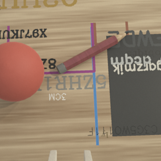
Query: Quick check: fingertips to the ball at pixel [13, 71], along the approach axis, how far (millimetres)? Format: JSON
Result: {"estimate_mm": 45}
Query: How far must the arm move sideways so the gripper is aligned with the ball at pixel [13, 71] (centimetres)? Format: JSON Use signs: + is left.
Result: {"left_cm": 4.7}
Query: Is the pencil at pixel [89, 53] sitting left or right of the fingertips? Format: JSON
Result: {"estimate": "right"}
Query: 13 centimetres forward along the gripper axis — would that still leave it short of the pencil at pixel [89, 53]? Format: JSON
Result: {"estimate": false}
